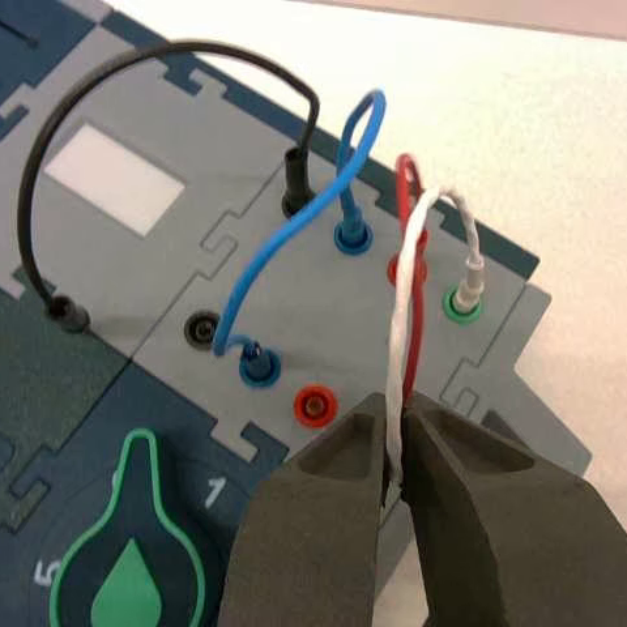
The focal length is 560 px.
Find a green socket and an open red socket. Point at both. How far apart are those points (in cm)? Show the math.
Green socket: at (463, 305), depth ≈ 18.9 cm
Open red socket: at (315, 406), depth ≈ 18.4 cm
Offset in the image plane ≈ 6.0 cm
Depth offset = 18.9 − 18.4 = 0.5 cm
Distance = √(offset in the image plane² + depth offset²) = √(6.0² + 0.5²) = 6.0 cm
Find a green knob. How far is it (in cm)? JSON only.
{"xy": [131, 575], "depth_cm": 15.0}
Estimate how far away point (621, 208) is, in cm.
30.6
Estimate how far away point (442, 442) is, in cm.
10.1
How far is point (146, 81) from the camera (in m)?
0.218
